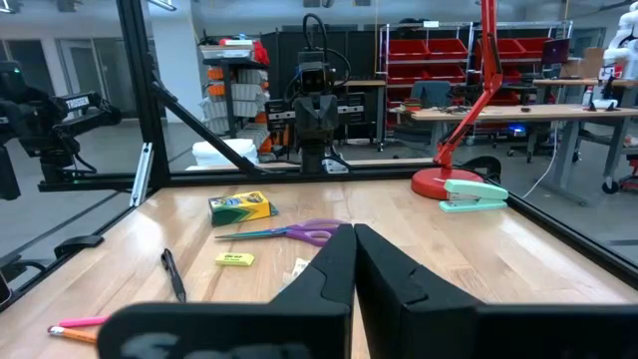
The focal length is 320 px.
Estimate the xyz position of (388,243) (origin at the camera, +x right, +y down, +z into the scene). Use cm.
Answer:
(1.8, 1.7, 8.8)

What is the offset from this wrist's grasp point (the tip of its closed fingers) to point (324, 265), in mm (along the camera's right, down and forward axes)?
(-10, 1, -35)

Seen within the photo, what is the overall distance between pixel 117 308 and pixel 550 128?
4.45 m

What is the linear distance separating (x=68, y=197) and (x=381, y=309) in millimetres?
3848

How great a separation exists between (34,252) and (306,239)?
249.8 cm

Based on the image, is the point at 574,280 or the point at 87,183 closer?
the point at 574,280

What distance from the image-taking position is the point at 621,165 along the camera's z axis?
2.93m

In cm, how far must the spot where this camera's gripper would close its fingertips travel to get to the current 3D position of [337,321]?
7.5

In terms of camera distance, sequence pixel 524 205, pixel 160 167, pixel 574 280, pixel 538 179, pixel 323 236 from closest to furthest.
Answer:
pixel 574 280, pixel 323 236, pixel 524 205, pixel 160 167, pixel 538 179

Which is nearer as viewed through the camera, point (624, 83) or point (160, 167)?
point (160, 167)

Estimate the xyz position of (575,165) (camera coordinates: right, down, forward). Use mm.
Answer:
(2768, -177, 3466)

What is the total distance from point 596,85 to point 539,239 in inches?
125.51

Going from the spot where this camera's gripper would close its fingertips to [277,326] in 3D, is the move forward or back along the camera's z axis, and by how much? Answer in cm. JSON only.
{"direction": "back", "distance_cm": 7.4}

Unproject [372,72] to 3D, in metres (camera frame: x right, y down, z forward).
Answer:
(0.685, -1.458, 4.302)

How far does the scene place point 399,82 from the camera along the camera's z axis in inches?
165.66

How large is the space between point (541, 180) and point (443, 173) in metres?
3.07

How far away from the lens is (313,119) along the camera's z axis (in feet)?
1.76

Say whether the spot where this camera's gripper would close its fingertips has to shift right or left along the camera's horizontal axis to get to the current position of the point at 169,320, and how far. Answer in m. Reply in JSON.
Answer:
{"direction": "left", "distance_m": 0.027}

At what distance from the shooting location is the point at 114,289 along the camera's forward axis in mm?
394

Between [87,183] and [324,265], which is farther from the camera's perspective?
[87,183]

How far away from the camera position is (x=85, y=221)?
256.4 cm

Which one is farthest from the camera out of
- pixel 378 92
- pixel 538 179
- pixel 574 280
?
pixel 378 92

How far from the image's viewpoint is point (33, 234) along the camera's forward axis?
233.3cm

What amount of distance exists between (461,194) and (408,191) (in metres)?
0.12

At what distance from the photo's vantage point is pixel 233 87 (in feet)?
8.63

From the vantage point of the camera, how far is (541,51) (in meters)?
4.33

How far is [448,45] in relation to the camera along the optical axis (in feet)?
13.94
